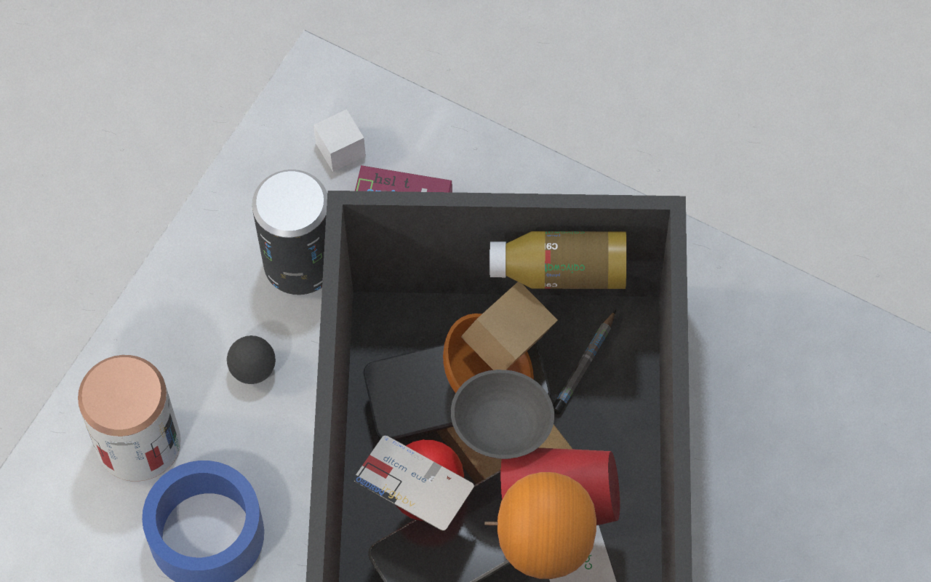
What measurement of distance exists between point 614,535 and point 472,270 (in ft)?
0.866

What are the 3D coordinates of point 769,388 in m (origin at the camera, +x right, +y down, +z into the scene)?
(0.267, 0.086, 2.160)

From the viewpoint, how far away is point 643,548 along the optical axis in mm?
2093

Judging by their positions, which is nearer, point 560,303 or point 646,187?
point 560,303

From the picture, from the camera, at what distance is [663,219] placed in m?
2.063

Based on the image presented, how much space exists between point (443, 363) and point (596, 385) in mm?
142

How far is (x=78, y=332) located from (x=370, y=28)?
57.3cm

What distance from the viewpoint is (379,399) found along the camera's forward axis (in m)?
2.109

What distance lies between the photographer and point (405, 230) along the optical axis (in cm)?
209.3

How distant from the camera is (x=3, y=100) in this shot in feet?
10.614

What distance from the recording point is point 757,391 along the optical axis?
2.159 meters

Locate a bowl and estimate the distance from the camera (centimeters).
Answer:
(502, 414), 202.5 centimeters

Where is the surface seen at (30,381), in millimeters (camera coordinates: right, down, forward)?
(-541, 113, 3056)

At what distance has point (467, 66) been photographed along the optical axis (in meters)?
3.249

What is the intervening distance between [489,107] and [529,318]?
1.182m

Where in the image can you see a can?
(292,230)

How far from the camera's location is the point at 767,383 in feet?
7.095

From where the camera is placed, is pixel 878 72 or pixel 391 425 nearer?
pixel 391 425

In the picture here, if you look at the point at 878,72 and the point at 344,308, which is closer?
the point at 344,308
